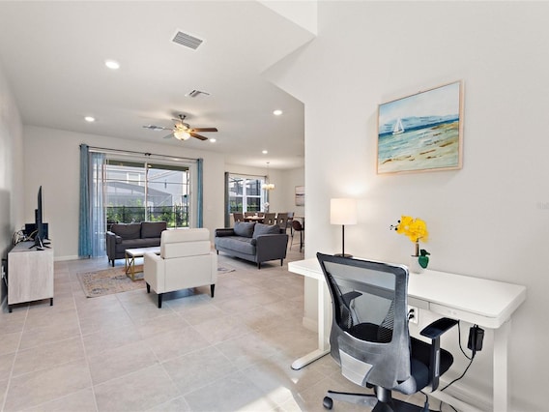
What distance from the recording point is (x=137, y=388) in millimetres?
1845

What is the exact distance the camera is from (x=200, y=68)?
10.9ft

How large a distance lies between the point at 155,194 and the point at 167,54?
5.14 m

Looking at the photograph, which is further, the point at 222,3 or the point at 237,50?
the point at 237,50

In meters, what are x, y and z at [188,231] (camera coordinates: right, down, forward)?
(-1.12, 0.33, 3.49)

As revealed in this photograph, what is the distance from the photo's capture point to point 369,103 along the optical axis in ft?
7.99

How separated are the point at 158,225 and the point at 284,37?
5146mm

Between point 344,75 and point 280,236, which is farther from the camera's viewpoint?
point 280,236

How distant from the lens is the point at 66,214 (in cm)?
597

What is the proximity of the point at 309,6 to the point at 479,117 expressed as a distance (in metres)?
1.96

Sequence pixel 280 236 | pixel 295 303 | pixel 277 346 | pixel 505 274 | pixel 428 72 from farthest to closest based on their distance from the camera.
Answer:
pixel 280 236 → pixel 295 303 → pixel 277 346 → pixel 428 72 → pixel 505 274

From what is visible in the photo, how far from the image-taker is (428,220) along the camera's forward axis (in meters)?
2.08

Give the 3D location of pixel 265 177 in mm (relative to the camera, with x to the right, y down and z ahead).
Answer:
(-428, -1230, 11775)

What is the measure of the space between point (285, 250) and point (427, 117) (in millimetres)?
4120

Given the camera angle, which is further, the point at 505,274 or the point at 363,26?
the point at 363,26

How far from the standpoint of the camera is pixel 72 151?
19.8 feet

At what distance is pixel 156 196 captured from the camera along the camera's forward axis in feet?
24.6

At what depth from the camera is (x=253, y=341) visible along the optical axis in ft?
8.29

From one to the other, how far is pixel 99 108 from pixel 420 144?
16.5 ft

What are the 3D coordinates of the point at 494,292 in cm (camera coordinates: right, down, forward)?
(123, 49, 159)

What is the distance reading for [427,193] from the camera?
6.83 ft

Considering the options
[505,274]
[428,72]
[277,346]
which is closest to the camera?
[505,274]

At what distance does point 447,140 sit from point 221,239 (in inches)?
210
